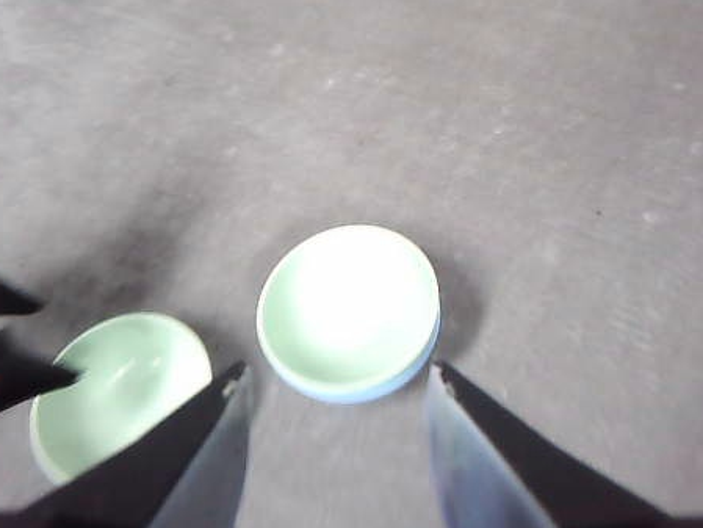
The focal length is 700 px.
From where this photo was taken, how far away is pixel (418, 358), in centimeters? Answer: 48.6
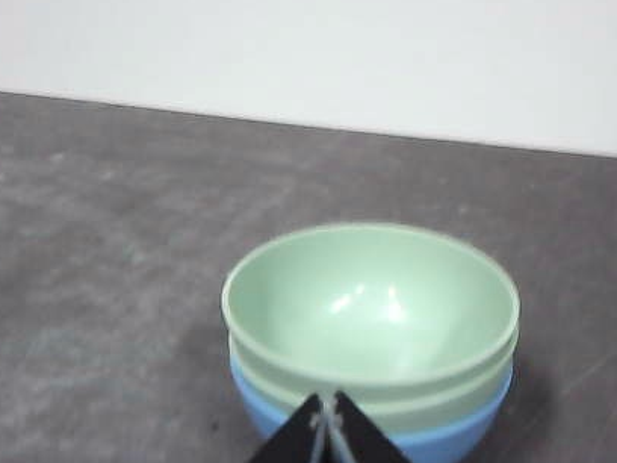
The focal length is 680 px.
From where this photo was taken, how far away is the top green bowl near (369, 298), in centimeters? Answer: 38.5
